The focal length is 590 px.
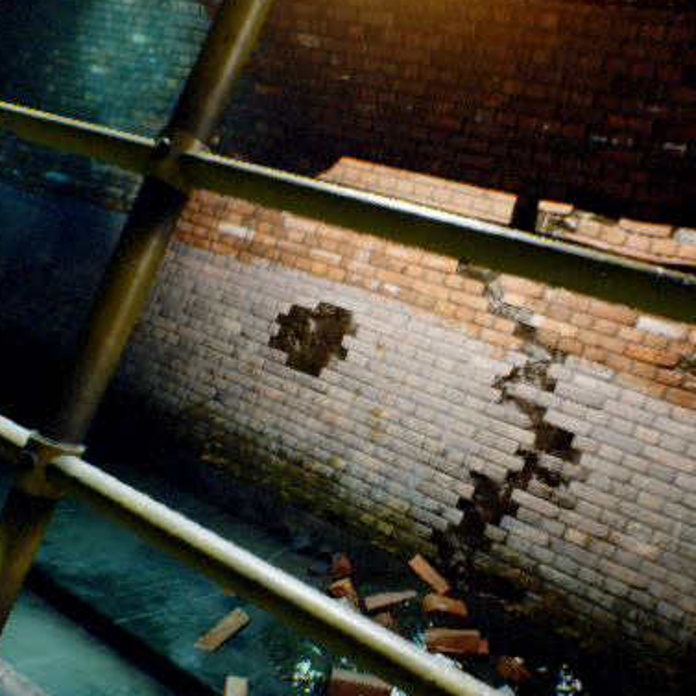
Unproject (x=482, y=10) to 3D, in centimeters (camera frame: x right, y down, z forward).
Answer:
(88, -210, 399)

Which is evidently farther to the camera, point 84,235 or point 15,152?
point 15,152

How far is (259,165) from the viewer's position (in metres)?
5.20

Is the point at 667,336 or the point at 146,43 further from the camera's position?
the point at 146,43

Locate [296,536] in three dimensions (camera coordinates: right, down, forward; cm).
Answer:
(-35, 133, 408)

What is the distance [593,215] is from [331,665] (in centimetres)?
311

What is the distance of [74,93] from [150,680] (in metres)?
5.86

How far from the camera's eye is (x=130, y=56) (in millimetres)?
6435

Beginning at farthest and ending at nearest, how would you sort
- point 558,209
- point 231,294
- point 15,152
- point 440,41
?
point 15,152
point 231,294
point 440,41
point 558,209

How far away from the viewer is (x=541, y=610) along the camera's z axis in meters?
3.29

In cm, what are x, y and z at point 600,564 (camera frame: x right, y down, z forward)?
(152, 130, 324)

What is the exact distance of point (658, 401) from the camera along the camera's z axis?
11.0 ft

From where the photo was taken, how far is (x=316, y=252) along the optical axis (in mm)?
4781

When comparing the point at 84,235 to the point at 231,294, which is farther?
the point at 84,235

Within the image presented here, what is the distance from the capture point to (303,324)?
4608 millimetres

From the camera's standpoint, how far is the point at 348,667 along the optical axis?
9.36 feet

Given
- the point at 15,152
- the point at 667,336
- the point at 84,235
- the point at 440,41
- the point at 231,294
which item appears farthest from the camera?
the point at 15,152

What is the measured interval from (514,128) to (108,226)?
3.76 metres

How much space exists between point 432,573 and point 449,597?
181mm

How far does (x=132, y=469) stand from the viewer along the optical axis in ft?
15.4

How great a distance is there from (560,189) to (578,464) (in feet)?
5.90

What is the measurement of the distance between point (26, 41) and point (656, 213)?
6.72 metres

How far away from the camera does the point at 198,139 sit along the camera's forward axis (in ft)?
3.02
